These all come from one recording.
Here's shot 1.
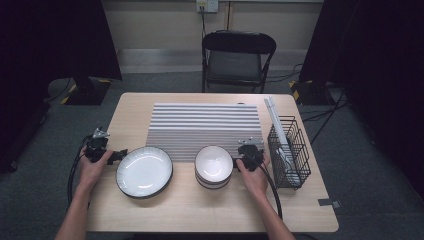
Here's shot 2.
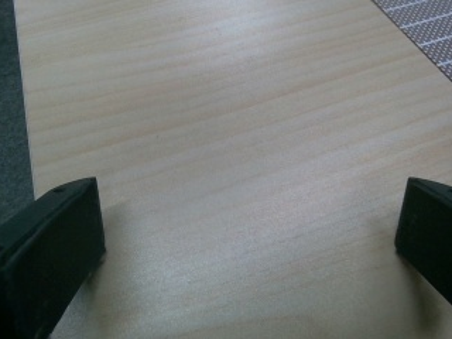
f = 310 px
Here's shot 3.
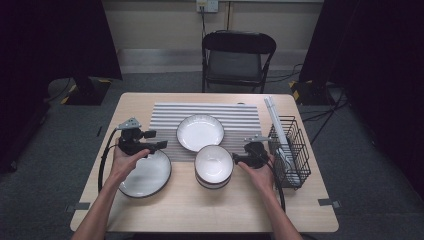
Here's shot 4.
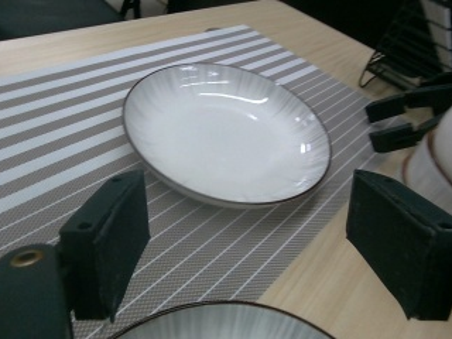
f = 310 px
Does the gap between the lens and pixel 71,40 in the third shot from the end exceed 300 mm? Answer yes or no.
No
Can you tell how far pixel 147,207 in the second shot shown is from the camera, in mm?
101
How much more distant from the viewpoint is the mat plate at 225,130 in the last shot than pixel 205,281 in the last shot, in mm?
99
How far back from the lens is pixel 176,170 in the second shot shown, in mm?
107
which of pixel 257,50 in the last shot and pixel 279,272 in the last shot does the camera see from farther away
pixel 257,50 in the last shot
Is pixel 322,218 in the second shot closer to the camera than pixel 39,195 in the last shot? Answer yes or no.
Yes
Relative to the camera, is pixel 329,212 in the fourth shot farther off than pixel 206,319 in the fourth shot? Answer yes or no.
Yes
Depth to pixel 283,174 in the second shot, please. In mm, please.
107
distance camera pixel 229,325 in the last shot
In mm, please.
151
